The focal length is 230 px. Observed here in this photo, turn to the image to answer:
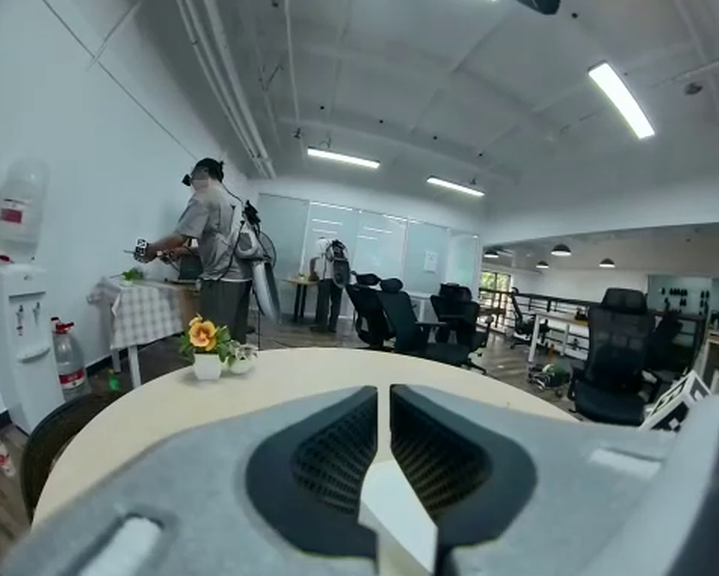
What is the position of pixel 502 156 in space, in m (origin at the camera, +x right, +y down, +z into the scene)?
(2.825, -2.644, 3.639)

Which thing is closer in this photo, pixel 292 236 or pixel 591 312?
pixel 591 312

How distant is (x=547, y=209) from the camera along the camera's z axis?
3.464 meters

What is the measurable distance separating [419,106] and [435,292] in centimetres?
381.2

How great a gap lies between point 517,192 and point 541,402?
17.792ft

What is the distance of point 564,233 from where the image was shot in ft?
10.240

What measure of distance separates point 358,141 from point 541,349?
5.191 m

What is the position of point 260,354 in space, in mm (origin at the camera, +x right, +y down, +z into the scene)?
(-304, 204, 670)

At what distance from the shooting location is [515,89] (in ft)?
6.589

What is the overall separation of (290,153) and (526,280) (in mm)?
6649

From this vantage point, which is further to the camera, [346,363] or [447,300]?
[447,300]

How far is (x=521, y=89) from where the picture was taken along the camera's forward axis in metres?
1.966

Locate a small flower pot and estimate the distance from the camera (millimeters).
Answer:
[206,348], 448 millimeters

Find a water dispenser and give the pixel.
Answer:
(15, 288)

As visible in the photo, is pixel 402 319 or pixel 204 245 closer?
pixel 204 245

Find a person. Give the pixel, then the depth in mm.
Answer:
[209,250], 1286 mm

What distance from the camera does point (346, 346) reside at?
9.908 feet

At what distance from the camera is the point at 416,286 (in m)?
5.020

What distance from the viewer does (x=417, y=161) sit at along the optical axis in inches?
170.81

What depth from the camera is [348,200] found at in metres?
4.575
